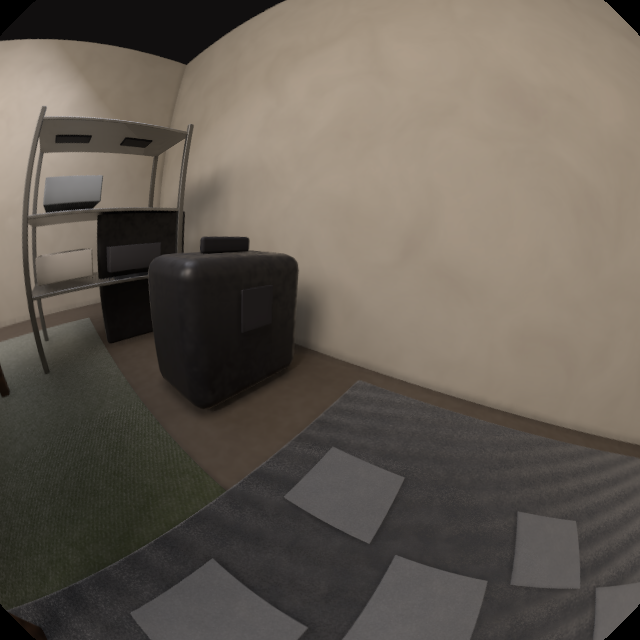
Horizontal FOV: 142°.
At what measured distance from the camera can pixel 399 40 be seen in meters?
0.67

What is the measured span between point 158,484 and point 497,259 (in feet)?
4.19

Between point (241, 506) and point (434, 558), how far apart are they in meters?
0.43

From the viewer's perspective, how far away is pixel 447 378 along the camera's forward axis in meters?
0.99

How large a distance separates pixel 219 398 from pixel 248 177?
125.8 cm

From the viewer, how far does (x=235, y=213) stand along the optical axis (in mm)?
1466

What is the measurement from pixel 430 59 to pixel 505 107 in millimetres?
412

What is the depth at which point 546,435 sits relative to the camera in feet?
2.21

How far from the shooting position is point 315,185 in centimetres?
113.2

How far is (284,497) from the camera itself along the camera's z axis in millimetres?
486

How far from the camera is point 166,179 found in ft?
6.30

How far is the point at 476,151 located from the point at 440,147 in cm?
14.8

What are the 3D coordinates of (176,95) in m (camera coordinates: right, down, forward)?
(-1.497, -2.342, 1.658)

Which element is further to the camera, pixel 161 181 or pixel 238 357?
pixel 161 181

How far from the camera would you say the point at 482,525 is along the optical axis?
0.38 meters

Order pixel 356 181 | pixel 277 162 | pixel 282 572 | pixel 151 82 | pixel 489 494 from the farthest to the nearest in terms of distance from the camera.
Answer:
pixel 151 82
pixel 277 162
pixel 356 181
pixel 489 494
pixel 282 572

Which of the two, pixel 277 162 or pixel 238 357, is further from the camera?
pixel 277 162

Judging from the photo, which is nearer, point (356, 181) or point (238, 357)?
point (238, 357)

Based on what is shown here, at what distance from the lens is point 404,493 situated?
20.14 inches

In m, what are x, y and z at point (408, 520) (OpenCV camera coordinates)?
(0.199, 0.451, 0.434)

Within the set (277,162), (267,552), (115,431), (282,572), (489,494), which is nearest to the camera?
(282,572)

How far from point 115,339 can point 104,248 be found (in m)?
0.50

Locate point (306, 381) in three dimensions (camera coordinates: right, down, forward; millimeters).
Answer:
(-56, 254, 1045)
